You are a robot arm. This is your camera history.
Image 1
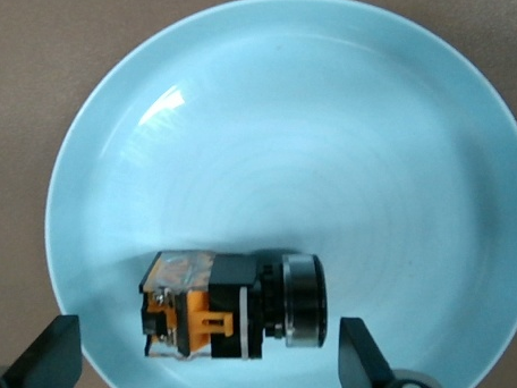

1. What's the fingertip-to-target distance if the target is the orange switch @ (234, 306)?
Roughly 22 millimeters.
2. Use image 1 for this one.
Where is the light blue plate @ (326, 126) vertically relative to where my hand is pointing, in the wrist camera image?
Up: 80 millimeters.
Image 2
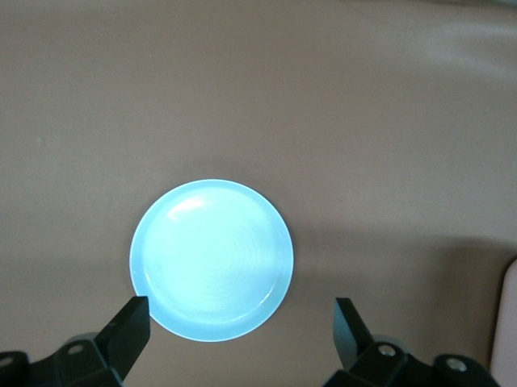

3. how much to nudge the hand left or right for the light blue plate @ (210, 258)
Left: 49 millimeters.
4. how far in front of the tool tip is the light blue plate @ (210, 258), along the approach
Roughly 204 millimeters.
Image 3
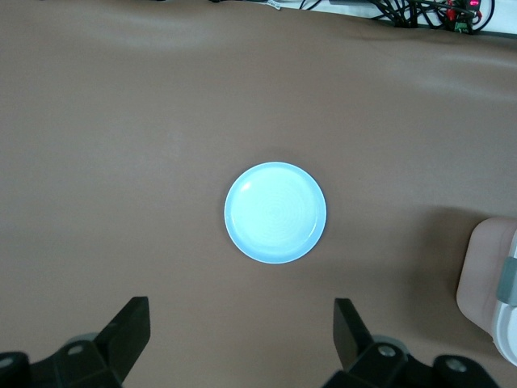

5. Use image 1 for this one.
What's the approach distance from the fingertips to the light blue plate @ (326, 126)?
Roughly 12 millimeters.
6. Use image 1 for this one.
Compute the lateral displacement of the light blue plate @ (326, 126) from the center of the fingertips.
Right: 44 millimeters.
